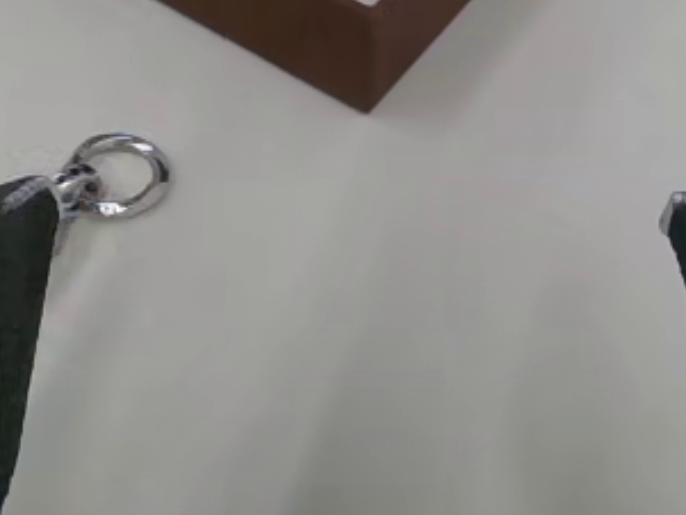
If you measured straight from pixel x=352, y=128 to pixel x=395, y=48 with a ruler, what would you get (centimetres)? 1.8
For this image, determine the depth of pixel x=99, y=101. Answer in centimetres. 18.1
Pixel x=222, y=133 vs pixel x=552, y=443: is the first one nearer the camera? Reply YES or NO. NO.
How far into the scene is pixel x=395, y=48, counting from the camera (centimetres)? 17.3
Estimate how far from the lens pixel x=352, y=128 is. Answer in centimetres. 17.9
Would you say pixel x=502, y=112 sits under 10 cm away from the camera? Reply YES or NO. NO.
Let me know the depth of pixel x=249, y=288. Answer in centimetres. 16.0
